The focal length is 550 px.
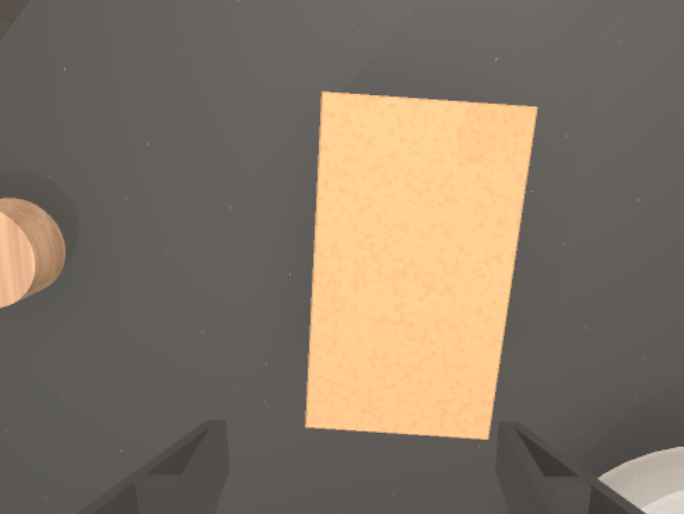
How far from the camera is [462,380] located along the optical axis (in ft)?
0.752

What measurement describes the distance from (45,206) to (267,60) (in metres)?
0.142

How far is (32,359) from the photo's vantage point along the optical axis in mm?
318

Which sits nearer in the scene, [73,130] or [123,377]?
[73,130]

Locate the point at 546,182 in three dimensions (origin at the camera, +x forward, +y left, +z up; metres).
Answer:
(0.286, -0.107, 0.038)

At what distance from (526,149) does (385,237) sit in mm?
63

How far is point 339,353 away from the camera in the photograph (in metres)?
0.229

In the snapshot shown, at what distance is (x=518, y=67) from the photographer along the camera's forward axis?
0.900ft

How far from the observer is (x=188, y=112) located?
28.5cm

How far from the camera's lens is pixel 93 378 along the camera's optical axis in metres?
0.319

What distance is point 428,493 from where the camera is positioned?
0.328m

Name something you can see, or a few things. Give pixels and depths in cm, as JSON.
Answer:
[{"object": "box", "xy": [413, 261], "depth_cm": 21.9}]

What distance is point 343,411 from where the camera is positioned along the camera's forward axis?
0.769 feet

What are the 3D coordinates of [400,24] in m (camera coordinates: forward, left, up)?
(0.272, -0.029, 0.113)

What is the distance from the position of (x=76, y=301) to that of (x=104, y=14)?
150mm

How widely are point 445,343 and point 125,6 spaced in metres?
0.222
